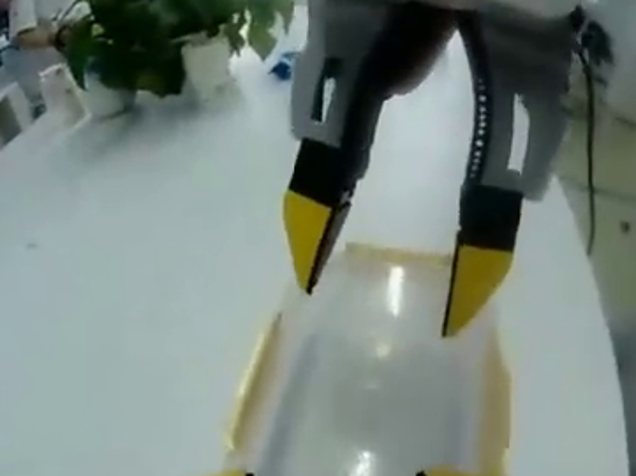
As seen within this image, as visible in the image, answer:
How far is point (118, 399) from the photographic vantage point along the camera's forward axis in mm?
220

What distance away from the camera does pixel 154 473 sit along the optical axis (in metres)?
0.181

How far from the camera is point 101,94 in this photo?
59.5cm

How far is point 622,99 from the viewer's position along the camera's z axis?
2.285 metres

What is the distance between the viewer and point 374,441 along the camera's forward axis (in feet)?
0.630

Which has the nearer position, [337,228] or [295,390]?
[337,228]

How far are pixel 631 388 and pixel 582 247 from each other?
0.148 metres

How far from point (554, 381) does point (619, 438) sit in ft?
0.227

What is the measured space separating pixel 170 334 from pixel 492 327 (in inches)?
9.39

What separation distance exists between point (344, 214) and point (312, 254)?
22 millimetres

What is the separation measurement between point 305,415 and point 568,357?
0.193m

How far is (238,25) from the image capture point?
0.557 meters

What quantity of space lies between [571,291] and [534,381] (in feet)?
0.330

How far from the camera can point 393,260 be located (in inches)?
11.72

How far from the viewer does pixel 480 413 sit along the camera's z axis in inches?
7.78

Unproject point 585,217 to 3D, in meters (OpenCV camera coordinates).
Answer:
(1.314, -0.156, 1.510)

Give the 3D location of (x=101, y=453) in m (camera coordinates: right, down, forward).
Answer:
(-0.149, 0.137, 0.188)

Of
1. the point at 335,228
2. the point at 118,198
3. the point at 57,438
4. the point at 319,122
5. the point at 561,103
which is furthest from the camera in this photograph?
the point at 118,198

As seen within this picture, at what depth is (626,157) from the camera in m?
1.953

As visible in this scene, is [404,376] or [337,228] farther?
[404,376]

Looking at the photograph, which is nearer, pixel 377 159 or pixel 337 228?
pixel 337 228

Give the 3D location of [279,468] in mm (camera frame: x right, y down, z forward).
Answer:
(-24, 130, 183)

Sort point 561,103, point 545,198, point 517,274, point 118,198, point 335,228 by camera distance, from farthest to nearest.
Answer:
1. point 118,198
2. point 545,198
3. point 517,274
4. point 335,228
5. point 561,103
